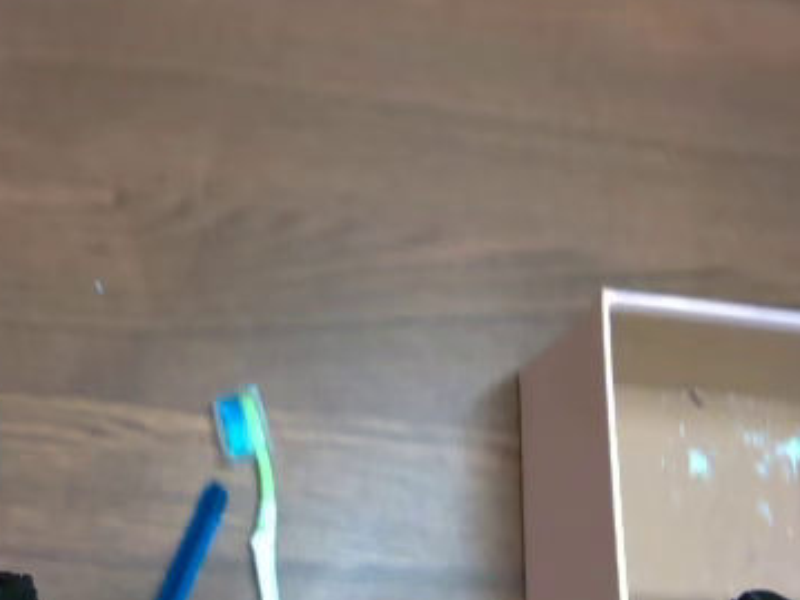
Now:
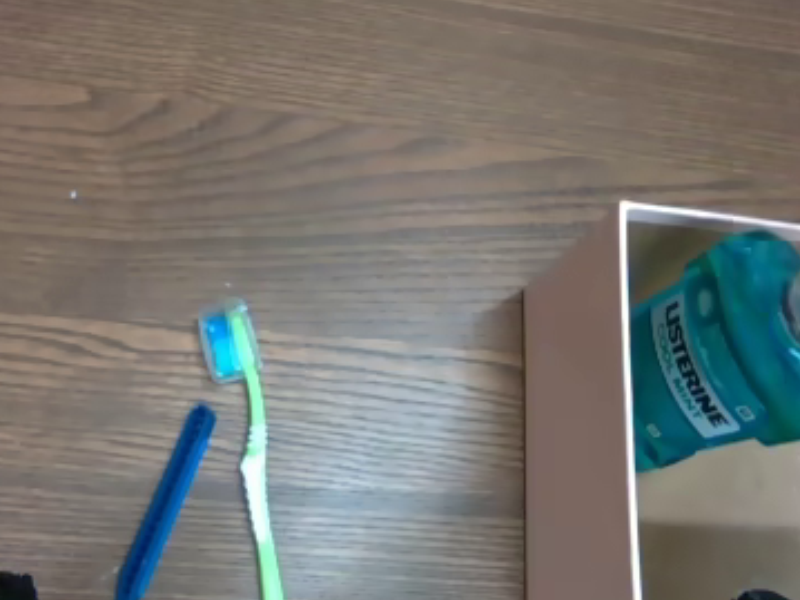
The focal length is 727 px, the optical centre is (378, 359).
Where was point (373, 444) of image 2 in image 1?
[377, 521]
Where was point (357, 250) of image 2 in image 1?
[362, 337]
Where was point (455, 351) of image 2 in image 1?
[455, 431]
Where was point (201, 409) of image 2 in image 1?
[214, 487]
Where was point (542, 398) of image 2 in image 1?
[538, 475]
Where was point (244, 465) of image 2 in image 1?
[254, 541]
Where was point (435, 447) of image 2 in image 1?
[436, 523]
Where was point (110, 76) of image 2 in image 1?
[136, 180]
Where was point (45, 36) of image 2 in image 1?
[78, 145]
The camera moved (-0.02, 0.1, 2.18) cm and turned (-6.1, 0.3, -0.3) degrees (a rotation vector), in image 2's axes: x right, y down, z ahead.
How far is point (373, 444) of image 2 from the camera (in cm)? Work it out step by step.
In image 1: (377, 521)
Lens distortion: small
Corrected for the turn = (377, 521) rotated by (6.1, -0.3, 0.3) degrees = (373, 441)
Shift in y = 441 - 444 = -3 px, too small to triangulate
Depth ≈ 34.2 cm
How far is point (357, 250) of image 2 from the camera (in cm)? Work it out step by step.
In image 1: (362, 337)
Lens distortion: small
Corrected for the turn = (362, 337) rotated by (6.1, -0.3, 0.3) degrees = (358, 259)
Shift in y = 259 - 250 = 9 px, too small to triangulate
Depth ≈ 36.6 cm
